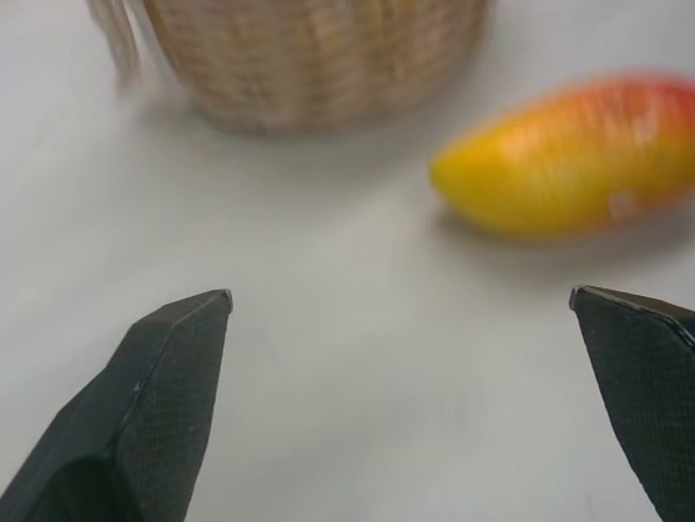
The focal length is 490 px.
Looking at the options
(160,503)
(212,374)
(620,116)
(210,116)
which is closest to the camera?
(160,503)

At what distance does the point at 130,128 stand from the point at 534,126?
23.0 cm

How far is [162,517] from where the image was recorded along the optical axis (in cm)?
6.6

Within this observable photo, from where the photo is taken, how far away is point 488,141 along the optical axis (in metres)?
0.191

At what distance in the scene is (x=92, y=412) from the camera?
0.060m

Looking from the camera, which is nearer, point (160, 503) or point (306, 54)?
point (160, 503)

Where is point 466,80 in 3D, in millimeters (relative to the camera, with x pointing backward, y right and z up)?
(-267, 64, 98)

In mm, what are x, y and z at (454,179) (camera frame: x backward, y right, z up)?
(-197, 43, 33)

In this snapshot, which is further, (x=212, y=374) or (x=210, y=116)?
(x=210, y=116)

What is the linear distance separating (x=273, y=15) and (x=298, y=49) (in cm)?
1.8

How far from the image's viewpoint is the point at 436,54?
0.242m

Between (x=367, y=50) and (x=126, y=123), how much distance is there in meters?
0.159

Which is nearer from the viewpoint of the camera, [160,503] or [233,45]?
[160,503]

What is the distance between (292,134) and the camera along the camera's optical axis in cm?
26.9

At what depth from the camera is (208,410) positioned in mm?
88

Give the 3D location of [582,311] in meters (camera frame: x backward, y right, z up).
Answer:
(-0.100, 0.048, -0.010)

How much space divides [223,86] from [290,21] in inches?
2.18

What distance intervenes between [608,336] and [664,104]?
5.05 inches

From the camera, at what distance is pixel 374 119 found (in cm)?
26.1

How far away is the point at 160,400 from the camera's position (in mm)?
66

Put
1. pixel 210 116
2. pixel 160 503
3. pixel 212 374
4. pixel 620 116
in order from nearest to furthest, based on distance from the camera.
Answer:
1. pixel 160 503
2. pixel 212 374
3. pixel 620 116
4. pixel 210 116

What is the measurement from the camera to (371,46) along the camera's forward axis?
228mm

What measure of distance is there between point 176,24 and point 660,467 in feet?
0.844
